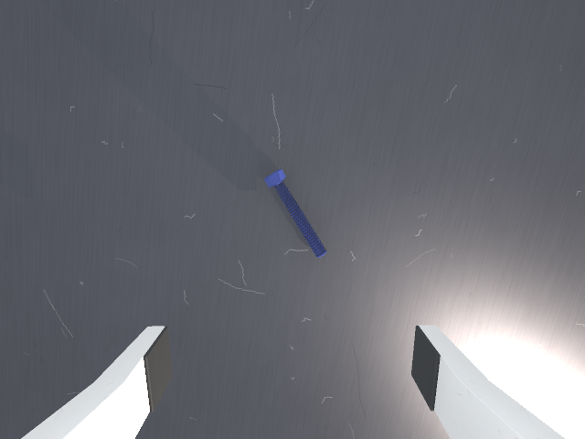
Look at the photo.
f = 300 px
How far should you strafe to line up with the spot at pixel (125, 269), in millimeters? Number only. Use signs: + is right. -81
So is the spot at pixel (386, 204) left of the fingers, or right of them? right
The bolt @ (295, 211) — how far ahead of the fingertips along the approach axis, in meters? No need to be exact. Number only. 0.04
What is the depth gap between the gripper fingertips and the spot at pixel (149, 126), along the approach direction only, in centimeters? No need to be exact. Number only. 5
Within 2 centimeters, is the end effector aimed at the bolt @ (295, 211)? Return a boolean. False
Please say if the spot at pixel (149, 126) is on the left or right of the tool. left
